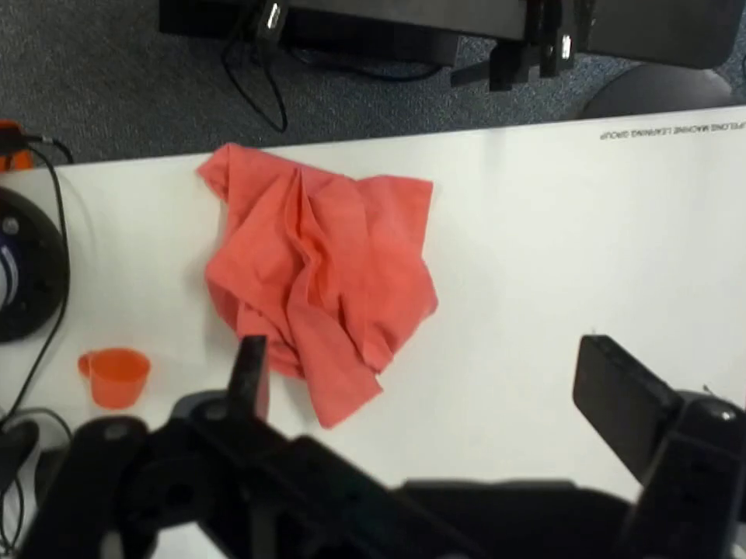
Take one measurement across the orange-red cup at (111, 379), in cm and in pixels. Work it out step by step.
Physical size ≈ 6.1 cm
Edges: (85, 379), (147, 379)
Apparent size = 147 - 85 = 62 px
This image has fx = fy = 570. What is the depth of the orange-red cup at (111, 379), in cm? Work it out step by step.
Distance = focal length · physical size / apparent size = 570 · 6.1 / 62 = 56.1 cm
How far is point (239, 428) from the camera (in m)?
0.110
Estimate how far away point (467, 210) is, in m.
0.584
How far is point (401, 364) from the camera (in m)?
0.624
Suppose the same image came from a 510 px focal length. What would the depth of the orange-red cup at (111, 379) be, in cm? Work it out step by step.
Distance = focal length · physical size / apparent size = 510 · 6.1 / 62 = 50.2 cm
